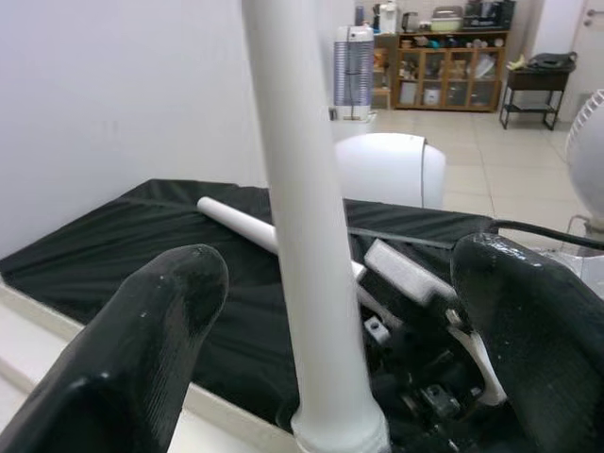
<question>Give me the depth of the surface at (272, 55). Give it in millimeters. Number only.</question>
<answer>172</answer>
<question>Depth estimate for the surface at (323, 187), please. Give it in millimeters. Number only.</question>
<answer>182</answer>
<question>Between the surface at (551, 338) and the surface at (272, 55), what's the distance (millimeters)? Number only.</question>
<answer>154</answer>
